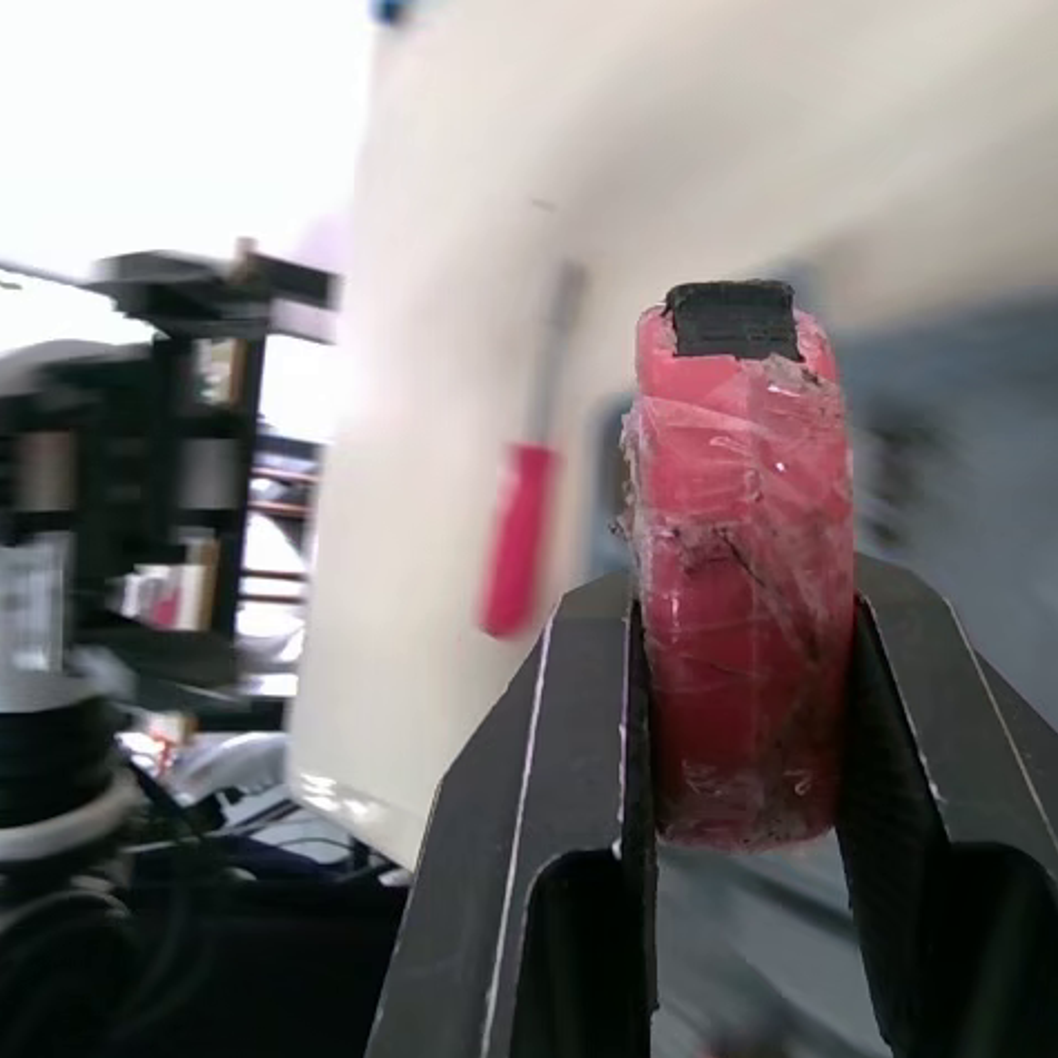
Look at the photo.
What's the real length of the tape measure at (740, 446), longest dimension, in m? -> 0.054m
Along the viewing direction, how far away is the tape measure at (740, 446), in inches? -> 2.8in
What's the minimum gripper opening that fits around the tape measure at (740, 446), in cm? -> 1.8cm
